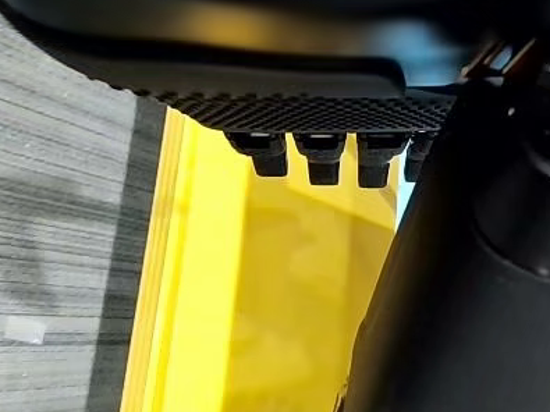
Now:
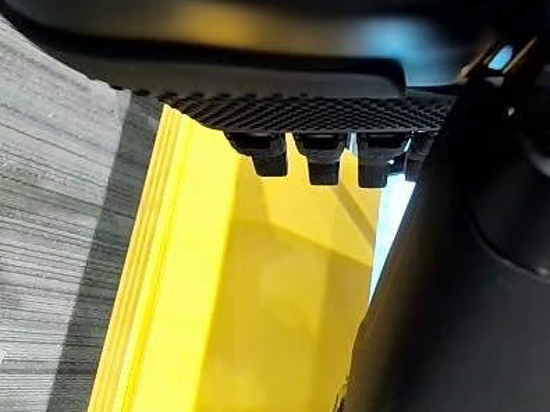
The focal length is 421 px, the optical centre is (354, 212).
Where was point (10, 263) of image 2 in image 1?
[42, 241]
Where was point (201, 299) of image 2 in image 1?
[225, 266]
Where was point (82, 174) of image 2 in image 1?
[102, 152]
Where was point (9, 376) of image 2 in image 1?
[52, 348]
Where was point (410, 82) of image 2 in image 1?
on the gripper
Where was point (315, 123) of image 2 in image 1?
on the gripper
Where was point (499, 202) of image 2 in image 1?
on the gripper
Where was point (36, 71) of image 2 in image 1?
hidden
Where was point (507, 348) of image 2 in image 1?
on the gripper
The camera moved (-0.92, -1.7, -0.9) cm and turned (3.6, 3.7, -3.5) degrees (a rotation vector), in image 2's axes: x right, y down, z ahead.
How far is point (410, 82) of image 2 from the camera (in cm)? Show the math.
In image 1: it moves with the camera, so can't triangulate
Estimated depth ≈ 6.5 cm
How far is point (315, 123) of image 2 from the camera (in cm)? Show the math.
In image 1: it moves with the camera, so can't triangulate
Estimated depth ≈ 9.7 cm
